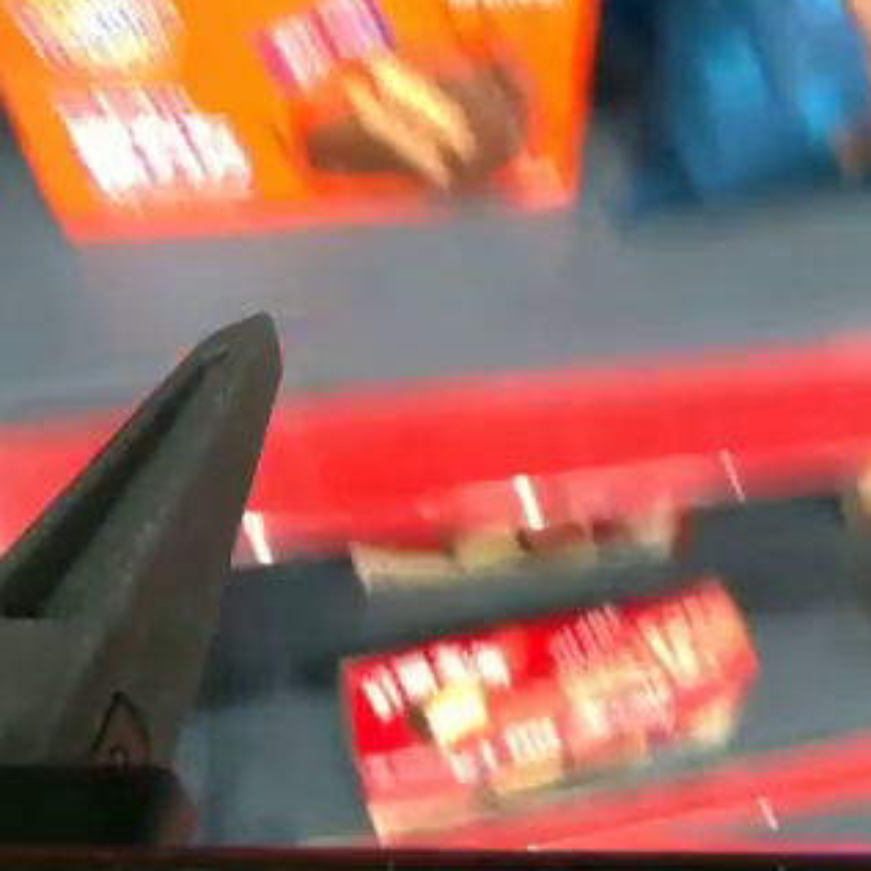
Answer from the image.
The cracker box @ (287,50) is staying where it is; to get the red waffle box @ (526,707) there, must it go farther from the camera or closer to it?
closer

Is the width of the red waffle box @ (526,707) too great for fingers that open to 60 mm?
yes

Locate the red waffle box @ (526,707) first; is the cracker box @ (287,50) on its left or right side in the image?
left

